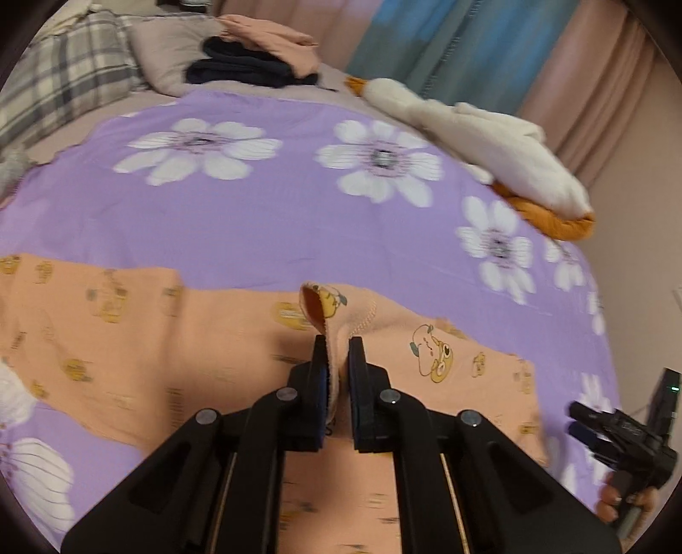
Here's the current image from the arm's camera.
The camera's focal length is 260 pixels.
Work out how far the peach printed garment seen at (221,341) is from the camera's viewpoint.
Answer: around 169mm
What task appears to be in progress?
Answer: Handling or folding a piece of fabric
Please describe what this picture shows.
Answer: A black two-jawed gripper holds a fold of peach fabric printed with small cartoon figures over a bed with a purple floral cover, while another black gripper device is held by a hand at the right.
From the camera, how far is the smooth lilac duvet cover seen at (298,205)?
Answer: around 310mm
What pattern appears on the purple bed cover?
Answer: It has a pattern of large white flowers.
